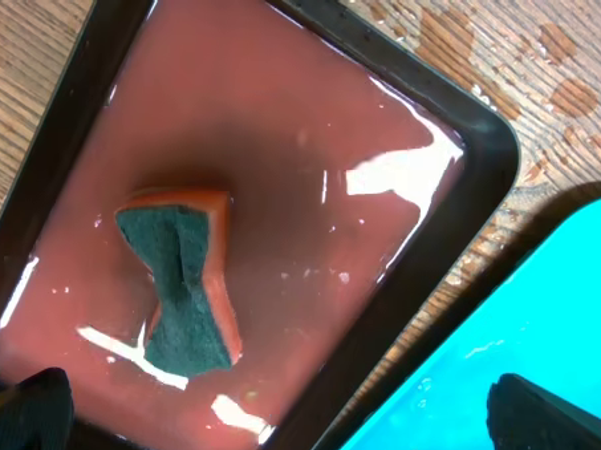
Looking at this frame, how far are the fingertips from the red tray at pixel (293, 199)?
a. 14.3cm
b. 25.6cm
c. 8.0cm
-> a. 14.3cm
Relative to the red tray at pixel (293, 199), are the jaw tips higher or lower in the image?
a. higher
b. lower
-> b. lower
